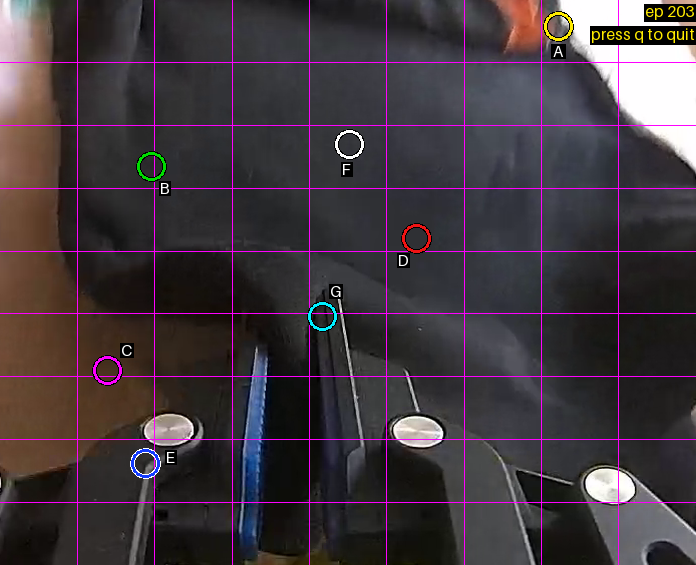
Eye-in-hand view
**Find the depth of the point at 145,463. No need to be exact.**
About 7cm.

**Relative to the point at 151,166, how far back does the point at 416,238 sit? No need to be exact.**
About 7cm.

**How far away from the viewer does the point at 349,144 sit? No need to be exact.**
About 26cm.

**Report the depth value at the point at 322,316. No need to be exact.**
About 12cm.

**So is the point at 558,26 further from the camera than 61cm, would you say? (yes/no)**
No.

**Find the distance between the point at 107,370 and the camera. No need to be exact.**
About 18cm.

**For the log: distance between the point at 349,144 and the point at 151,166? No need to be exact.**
About 9cm.

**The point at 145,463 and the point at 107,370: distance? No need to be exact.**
About 12cm.

